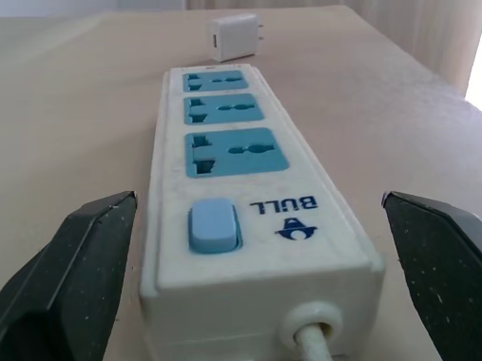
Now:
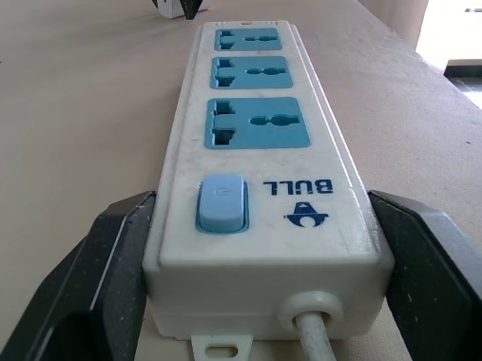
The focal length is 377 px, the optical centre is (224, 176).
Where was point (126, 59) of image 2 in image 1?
hidden
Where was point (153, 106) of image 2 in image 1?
hidden
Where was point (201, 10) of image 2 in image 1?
[248, 55]
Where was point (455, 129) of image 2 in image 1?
out of view
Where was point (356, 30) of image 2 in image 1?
[397, 73]
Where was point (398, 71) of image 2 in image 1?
[440, 110]
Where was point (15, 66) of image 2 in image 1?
[77, 104]
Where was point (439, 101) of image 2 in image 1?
out of view
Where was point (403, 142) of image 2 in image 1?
[445, 176]
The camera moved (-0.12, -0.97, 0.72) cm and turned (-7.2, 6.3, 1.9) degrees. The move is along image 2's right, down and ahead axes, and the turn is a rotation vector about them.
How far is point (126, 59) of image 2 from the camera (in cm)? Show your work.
In image 1: hidden, so can't triangulate
Depth by eye ~ 25.5 cm
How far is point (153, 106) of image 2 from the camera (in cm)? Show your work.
In image 1: hidden, so can't triangulate
Depth by eye ~ 20.3 cm
